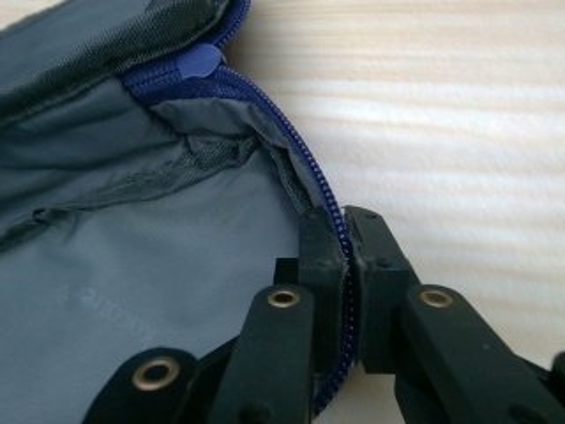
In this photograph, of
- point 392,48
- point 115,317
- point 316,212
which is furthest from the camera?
point 392,48

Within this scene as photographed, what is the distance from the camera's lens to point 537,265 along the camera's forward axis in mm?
116

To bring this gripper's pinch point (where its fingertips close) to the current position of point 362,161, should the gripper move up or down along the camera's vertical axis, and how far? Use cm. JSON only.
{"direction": "up", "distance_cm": 2.5}

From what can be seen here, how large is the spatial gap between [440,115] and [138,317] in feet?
0.420

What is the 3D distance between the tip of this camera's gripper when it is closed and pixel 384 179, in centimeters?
4.0

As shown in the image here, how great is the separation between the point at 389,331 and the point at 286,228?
0.058 meters

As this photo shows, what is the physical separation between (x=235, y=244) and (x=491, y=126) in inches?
3.97

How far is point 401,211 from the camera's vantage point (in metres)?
0.134

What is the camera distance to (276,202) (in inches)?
5.37

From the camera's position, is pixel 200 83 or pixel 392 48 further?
pixel 392 48

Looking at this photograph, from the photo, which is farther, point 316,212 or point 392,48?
point 392,48

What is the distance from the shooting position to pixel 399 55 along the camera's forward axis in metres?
0.154

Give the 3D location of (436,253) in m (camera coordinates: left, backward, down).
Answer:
(-0.052, -0.126, 0.014)

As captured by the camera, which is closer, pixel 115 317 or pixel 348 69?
pixel 115 317

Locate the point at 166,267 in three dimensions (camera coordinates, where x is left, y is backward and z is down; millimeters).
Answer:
(40, -135, 19)

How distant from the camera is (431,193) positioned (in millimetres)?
133

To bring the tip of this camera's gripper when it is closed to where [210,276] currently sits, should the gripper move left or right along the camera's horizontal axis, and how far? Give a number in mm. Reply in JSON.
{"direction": "left", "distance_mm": 38}

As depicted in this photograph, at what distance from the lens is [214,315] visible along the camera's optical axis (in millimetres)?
116

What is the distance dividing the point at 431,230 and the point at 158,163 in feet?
0.366

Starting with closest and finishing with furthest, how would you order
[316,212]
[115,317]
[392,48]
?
[316,212] → [115,317] → [392,48]

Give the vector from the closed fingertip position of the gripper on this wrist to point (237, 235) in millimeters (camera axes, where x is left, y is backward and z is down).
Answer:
(30, -22, 2)

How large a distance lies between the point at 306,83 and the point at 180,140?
0.190ft

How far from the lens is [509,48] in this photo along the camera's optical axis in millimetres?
142

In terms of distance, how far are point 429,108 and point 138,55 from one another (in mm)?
106

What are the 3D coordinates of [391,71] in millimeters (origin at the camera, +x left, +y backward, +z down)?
(-44, -153, -57)

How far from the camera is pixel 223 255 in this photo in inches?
5.13

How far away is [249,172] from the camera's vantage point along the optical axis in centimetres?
14.8
